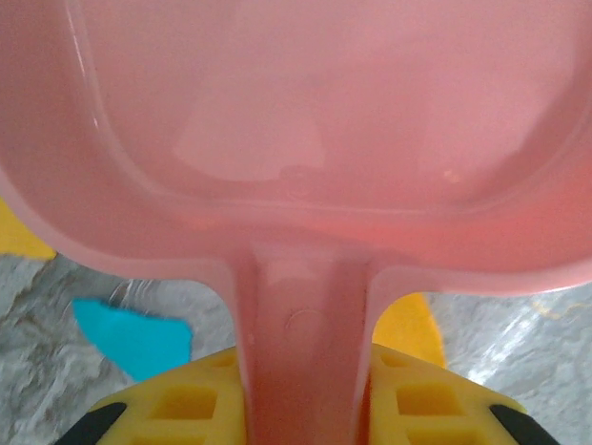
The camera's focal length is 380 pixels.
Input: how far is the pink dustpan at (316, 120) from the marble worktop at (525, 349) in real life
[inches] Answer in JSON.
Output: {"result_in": 4.4}
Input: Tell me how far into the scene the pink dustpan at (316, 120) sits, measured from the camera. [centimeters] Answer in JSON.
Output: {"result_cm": 9.1}
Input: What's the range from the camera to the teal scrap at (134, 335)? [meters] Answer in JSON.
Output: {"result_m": 0.166}
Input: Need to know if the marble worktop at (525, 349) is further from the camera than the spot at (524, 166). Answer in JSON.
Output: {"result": true}
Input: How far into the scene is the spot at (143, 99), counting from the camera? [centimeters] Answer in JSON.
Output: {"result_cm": 9.4}
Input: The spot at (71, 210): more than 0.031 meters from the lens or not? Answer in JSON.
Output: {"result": true}
